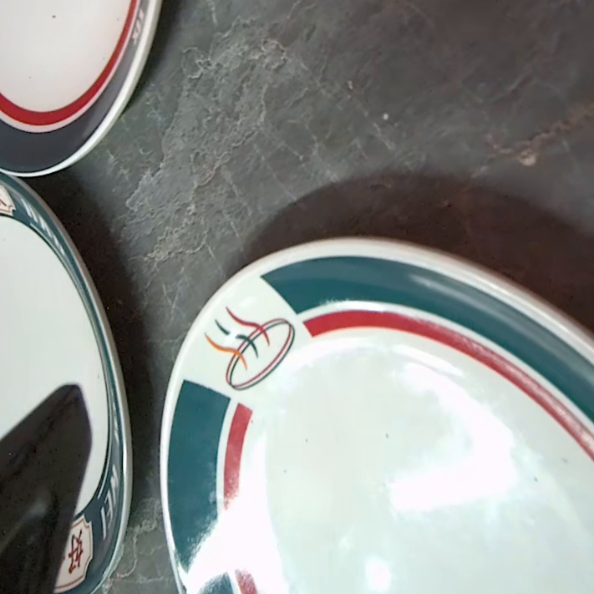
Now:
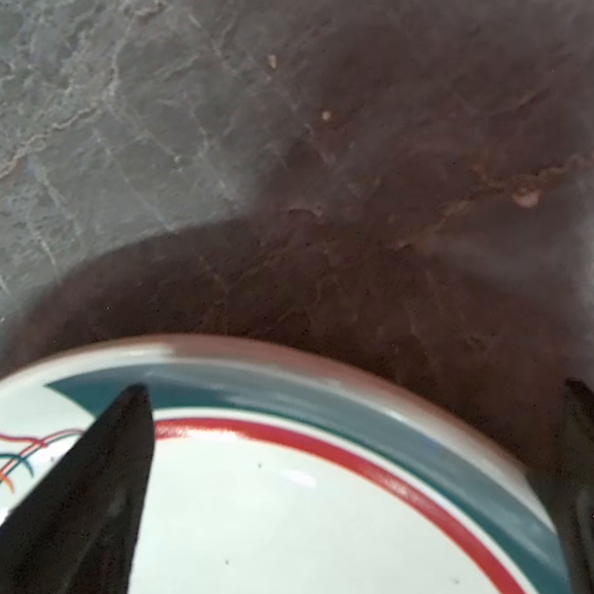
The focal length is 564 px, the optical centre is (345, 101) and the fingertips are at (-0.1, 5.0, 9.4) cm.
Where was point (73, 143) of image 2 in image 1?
[243, 155]
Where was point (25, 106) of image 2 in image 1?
[218, 135]
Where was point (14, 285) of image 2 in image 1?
[217, 252]
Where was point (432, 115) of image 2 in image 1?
[453, 107]
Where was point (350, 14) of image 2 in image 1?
[392, 46]
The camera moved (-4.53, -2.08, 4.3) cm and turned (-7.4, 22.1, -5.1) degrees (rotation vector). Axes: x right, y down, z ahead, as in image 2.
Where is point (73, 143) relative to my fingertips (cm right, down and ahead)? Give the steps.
Match in image 1: (243, 155)
Lens distortion: small
With the camera's turn undone = (243, 155) rotated by (7.4, -22.1, 5.1) degrees = (-13, 62)
Shift in x = -13 - 73 = -86 px
Pixels from centre = -13 - 345 = -358 px
Depth = (focal length * move right - pixels from centre * move ahead) / shift = (564 * (-4.53) - (-358) * 4.3) / (-86) = (-2554.92 - (-1539.4)) / (-86) = -1015.52 / (-86) = 11.8 cm
Right of the camera = (x - centre x) * depth / focal length = (73 - 345) * 11.8 / 564 = -5.7 cm
Down from the camera = (y - centre y) * depth / focal length = (143 - 101) * 11.8 / 564 = 0.9 cm
From the fingertips = (right, down, depth) - fingertips = (-5.7, 0.9, 11.8) - (-0.1, 5.0, 9.4) = (-5.6, -4.1, 2.4) cm
Is that point where the fingertips would close? no
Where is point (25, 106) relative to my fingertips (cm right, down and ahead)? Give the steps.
Match in image 1: (218, 135)
Lens distortion: small
With the camera's turn undone = (218, 135) rotated by (7.4, -22.1, 5.1) degrees = (-47, 36)
Shift in x = -47 - 25 = -72 px
Pixels from centre = -47 - 345 = -392 px
Depth = (focal length * move right - pixels from centre * move ahead) / shift = (564 * (-4.53) - (-392) * 4.3) / (-72) = (-2554.92 - (-1685.6)) / (-72) = -869.32 / (-72) = 12.1 cm
Right of the camera = (x - centre x) * depth / focal length = (25 - 345) * 12.1 / 564 = -6.9 cm
Down from the camera = (y - centre y) * depth / focal length = (106 - 101) * 12.1 / 564 = 0.1 cm
From the fingertips = (right, down, depth) - fingertips = (-6.9, 0.1, 12.1) - (-0.1, 5.0, 9.4) = (-6.8, -4.9, 2.7) cm
Is that point where the fingertips would close? no
